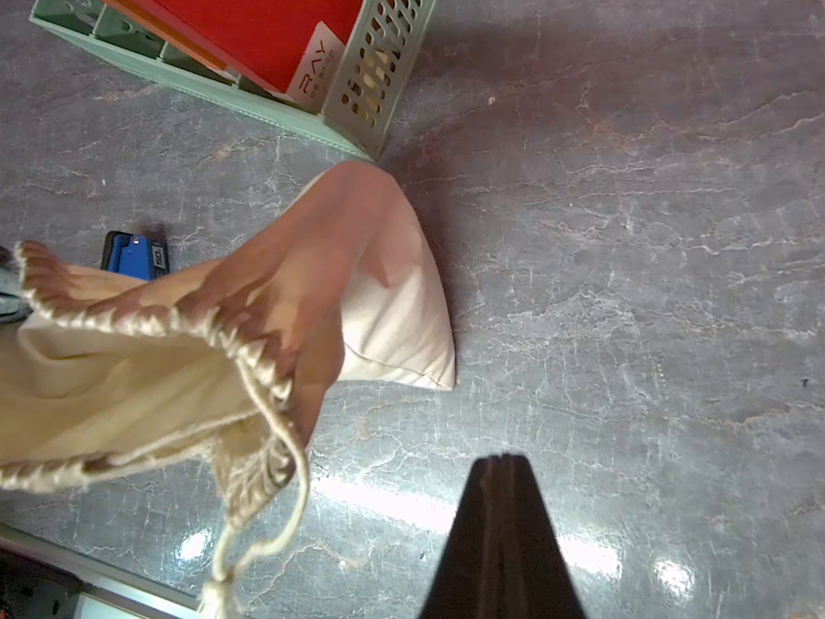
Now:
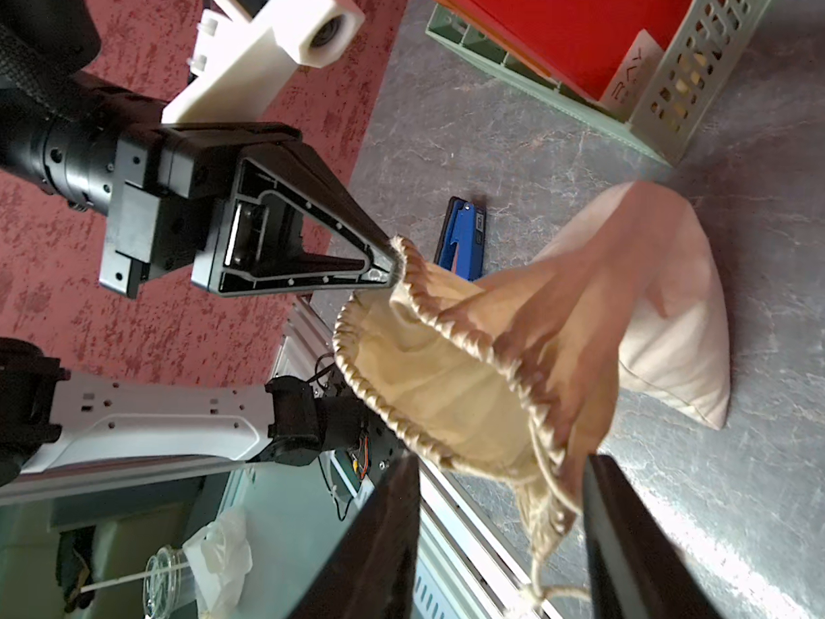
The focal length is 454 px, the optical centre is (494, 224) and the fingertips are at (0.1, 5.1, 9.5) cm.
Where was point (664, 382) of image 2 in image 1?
[397, 358]
